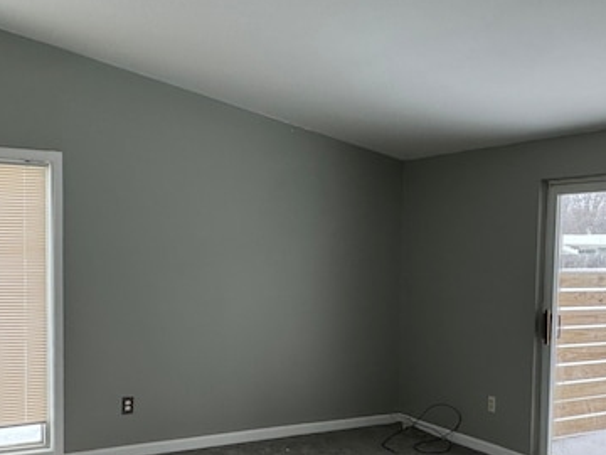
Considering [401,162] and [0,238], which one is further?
[401,162]

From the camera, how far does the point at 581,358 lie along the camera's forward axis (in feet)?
14.1

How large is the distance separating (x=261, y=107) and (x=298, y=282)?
51.2 inches

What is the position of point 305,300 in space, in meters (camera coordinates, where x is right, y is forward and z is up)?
(0.02, 5.42, -0.56)

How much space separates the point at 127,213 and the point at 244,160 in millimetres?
911

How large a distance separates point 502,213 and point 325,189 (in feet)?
4.60

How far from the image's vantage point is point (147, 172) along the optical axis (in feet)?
16.1

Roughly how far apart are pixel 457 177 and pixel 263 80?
1.63 meters

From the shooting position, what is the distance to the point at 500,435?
4.72m

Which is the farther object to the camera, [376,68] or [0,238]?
[0,238]

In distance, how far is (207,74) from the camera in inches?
183

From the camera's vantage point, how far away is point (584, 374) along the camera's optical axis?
427cm

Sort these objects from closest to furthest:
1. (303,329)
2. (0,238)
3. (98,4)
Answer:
1. (98,4)
2. (0,238)
3. (303,329)

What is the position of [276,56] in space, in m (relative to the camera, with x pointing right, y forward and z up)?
(-0.13, 4.02, 0.93)

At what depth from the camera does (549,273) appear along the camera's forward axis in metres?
4.48

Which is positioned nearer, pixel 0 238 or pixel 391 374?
pixel 0 238

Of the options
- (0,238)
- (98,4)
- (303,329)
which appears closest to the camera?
(98,4)

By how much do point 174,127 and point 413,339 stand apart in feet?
7.96

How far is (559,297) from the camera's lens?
444 cm

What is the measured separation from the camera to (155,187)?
16.1 ft

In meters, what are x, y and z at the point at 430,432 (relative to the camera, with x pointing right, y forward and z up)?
(0.98, 5.34, -1.58)

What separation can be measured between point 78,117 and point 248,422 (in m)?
2.36

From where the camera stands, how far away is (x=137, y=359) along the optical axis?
483cm
